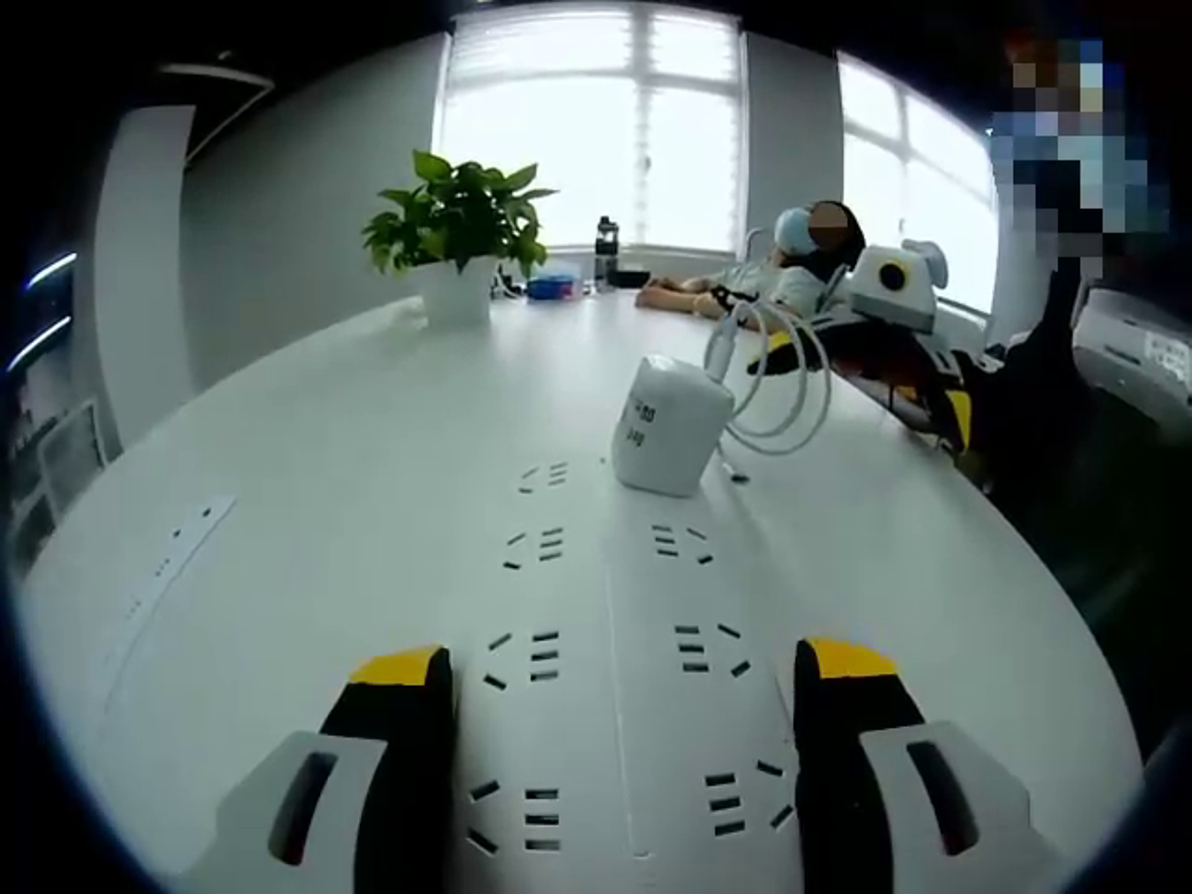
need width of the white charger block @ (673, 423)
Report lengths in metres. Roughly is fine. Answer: 0.04 m
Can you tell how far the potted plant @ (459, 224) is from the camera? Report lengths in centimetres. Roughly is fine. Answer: 54 cm
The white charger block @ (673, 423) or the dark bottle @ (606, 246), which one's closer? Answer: The white charger block
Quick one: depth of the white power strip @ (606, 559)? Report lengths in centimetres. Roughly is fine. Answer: 13 cm
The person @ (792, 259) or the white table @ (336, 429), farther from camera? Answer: The person
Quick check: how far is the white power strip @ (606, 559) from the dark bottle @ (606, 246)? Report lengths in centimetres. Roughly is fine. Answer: 118 cm
